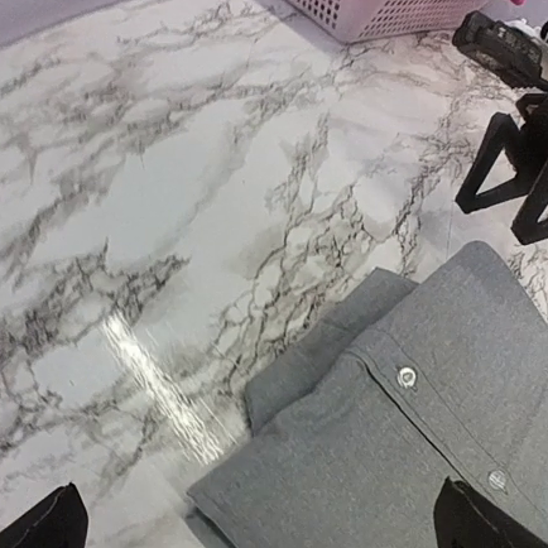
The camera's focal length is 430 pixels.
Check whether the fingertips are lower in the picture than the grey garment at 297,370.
yes
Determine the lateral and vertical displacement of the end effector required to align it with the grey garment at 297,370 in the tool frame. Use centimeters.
right by 2.3, then down by 5.9
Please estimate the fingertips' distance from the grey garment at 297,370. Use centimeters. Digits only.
16.0
